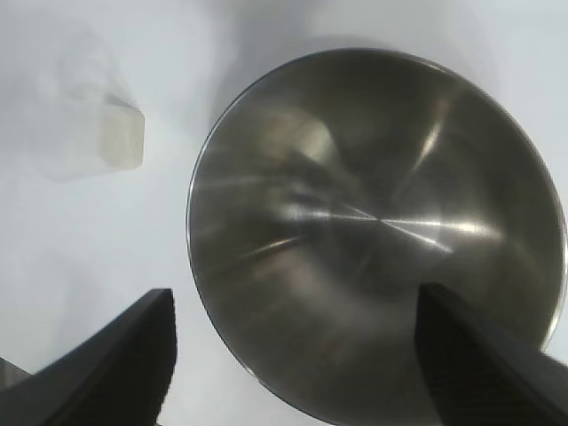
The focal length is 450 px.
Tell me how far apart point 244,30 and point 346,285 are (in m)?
0.215

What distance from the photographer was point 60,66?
44.4cm

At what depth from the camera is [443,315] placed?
0.103 m

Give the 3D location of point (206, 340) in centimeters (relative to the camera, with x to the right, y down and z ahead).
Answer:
(-6.6, 11.3, 37.4)

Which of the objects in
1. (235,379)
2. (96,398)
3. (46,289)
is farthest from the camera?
(46,289)

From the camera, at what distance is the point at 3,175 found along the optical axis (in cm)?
48.3

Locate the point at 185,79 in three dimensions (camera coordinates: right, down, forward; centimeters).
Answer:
(-8.6, -10.5, 38.7)

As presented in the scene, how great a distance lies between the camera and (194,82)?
383 millimetres

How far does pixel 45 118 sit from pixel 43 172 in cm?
5.4

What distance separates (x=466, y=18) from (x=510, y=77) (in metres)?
0.049

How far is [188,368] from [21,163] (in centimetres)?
27.5

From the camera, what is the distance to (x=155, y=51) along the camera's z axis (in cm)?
39.9

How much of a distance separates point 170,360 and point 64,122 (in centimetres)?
39.8

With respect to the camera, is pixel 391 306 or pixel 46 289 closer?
pixel 391 306

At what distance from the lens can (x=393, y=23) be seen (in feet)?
1.054

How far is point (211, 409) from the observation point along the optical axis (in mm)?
386

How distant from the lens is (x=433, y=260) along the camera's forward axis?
31.8 centimetres

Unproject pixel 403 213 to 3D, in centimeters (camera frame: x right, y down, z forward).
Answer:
(8.3, 0.8, 32.5)

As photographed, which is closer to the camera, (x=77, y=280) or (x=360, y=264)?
(x=360, y=264)

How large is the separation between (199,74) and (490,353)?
0.345m

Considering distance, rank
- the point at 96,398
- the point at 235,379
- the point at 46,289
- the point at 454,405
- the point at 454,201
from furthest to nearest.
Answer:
the point at 46,289 > the point at 235,379 > the point at 454,201 > the point at 454,405 > the point at 96,398

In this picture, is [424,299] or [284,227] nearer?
[424,299]

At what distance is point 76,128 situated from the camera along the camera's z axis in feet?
1.447
